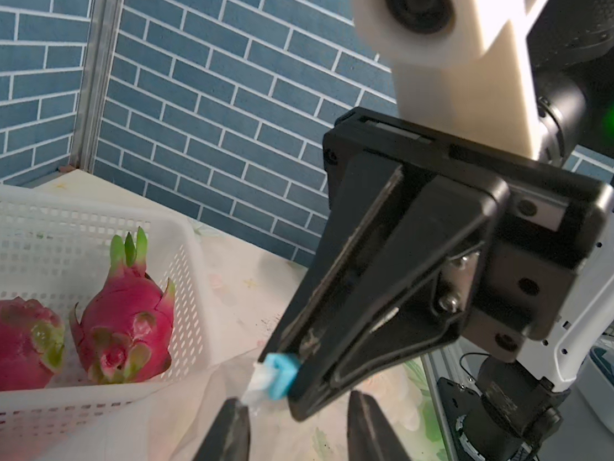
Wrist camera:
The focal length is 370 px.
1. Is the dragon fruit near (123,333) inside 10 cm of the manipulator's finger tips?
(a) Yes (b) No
b
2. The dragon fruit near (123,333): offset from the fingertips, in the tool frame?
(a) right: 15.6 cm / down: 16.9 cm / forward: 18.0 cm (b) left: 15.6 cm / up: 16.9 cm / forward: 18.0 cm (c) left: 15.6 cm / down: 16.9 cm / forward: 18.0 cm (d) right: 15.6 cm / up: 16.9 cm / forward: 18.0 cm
c
